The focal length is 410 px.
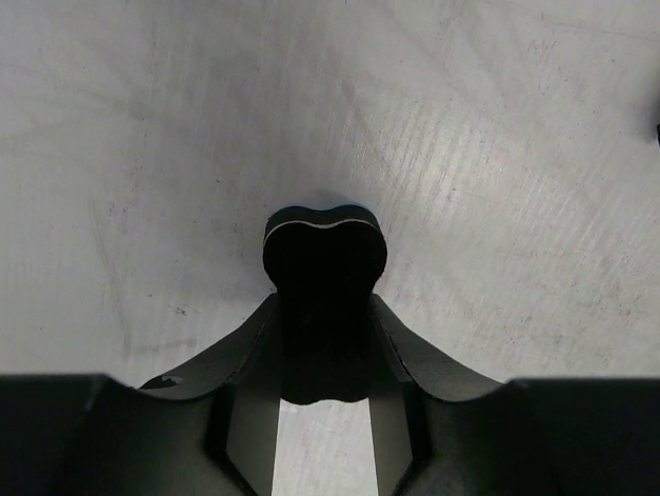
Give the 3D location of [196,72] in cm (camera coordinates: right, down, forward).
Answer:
(-4.0, -5.3, 12.5)

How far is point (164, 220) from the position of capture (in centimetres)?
14.2

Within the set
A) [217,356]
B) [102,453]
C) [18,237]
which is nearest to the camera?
[102,453]

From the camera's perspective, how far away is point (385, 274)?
15.4 centimetres

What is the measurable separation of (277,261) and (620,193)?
0.408 ft

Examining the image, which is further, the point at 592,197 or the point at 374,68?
the point at 592,197

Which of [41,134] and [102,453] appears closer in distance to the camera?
[102,453]

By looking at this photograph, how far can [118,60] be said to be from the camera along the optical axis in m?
0.122

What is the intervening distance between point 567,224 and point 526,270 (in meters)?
0.022

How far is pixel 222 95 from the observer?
0.127 m

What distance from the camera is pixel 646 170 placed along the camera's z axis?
0.473 feet

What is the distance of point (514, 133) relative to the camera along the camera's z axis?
0.137 meters

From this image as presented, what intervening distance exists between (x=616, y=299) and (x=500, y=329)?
48 millimetres

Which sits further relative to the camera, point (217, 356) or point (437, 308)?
point (437, 308)

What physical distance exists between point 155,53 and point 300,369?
11.1 cm

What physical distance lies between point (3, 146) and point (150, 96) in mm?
50

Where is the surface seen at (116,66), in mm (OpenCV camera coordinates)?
(-64, -54, 123)

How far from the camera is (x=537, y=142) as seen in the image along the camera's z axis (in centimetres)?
13.8

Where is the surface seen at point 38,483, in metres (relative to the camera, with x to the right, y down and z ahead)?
(-0.021, 0.017, 0.030)

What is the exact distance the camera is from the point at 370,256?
0.424 ft

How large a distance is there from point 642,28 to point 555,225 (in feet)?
0.213

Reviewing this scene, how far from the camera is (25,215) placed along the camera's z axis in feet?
0.455

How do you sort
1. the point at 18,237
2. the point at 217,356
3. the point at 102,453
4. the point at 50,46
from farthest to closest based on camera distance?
the point at 18,237 > the point at 50,46 > the point at 217,356 > the point at 102,453
